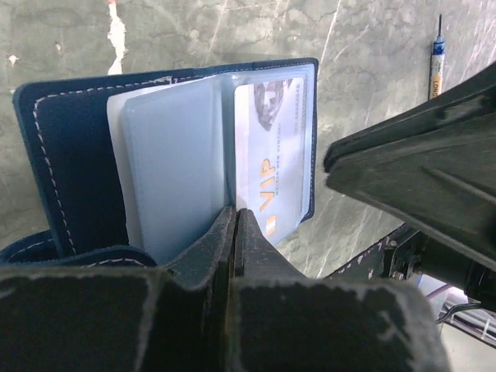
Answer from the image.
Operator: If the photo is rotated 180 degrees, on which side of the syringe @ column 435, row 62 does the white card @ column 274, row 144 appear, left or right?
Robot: right
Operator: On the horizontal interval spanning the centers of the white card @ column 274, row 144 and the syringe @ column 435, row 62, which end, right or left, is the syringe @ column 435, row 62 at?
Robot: right
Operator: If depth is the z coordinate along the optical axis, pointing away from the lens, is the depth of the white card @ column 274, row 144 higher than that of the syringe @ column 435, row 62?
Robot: no
